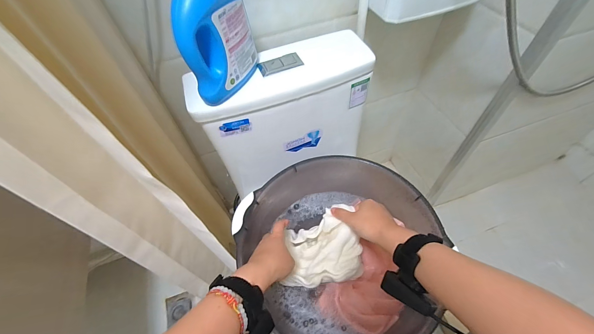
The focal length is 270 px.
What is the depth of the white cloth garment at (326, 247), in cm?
50.7
